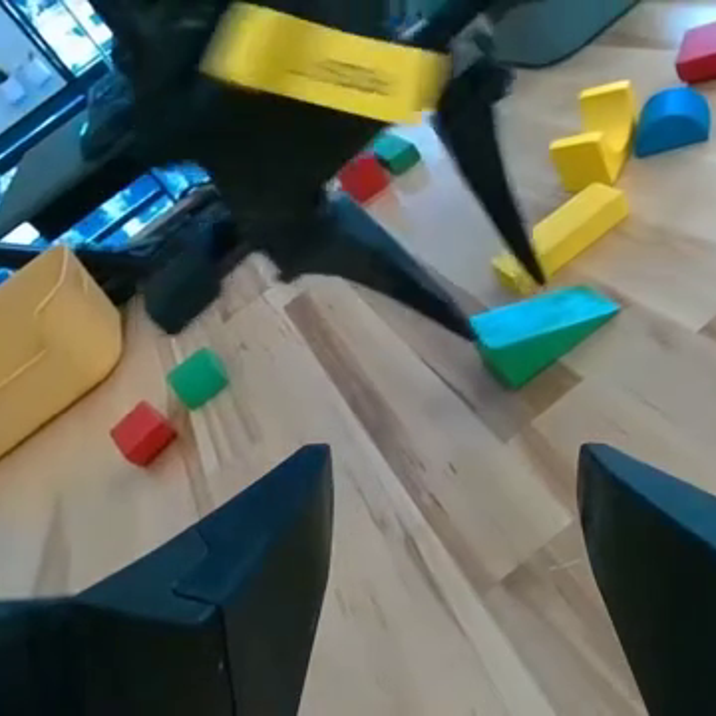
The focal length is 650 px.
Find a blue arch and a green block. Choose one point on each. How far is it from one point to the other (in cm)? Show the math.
Blue arch: pixel (669, 120), depth ≈ 34.2 cm
Green block: pixel (541, 331), depth ≈ 27.9 cm
Difference in the image plane ≈ 14.0 cm
Depth difference = 34.2 − 27.9 = 6.3 cm
Total distance = √(difference in the image plane² + depth difference²) = √(14.0² + 6.3²) = 15.4 cm
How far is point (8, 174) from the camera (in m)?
2.612
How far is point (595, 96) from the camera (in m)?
0.375
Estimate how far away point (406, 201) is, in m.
0.471
